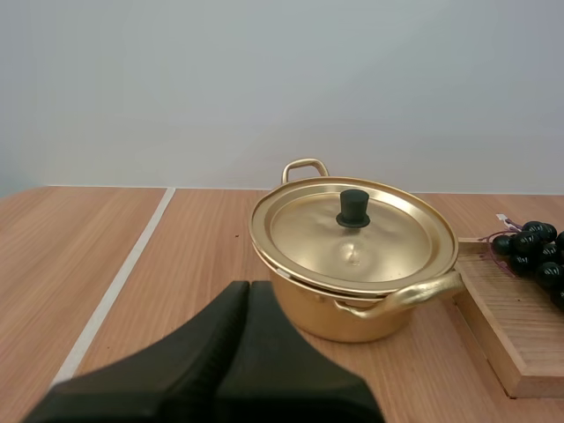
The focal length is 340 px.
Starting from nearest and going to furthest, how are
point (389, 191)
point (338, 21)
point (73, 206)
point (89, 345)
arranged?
point (89, 345) < point (389, 191) < point (338, 21) < point (73, 206)

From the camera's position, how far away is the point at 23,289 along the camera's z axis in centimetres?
31.6

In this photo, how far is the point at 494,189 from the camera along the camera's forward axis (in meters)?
0.51

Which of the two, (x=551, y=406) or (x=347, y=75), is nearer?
(x=551, y=406)

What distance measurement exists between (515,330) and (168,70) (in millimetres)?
448

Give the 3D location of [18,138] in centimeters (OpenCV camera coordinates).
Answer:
(-36.4, -9.5, 45.8)

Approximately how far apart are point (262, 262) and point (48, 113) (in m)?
0.35

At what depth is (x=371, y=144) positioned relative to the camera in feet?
1.53

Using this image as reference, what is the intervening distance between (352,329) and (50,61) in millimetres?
452

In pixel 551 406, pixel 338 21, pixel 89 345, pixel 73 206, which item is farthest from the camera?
pixel 73 206

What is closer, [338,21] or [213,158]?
[338,21]

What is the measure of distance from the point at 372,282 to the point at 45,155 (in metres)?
0.48

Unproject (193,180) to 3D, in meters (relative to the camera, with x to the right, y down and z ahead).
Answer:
(-0.137, -0.042, 0.493)

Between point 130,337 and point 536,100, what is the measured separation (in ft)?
1.75

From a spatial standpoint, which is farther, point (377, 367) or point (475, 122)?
point (475, 122)

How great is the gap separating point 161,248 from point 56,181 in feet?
0.80

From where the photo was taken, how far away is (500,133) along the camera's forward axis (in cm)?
46.1

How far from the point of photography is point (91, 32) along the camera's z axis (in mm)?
390

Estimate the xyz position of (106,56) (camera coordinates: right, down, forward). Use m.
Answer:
(-0.217, -0.182, 0.404)

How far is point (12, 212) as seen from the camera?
1.411 ft

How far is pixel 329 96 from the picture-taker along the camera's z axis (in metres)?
0.43

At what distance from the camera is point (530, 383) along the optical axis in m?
0.23

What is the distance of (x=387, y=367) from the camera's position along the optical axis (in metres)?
0.26
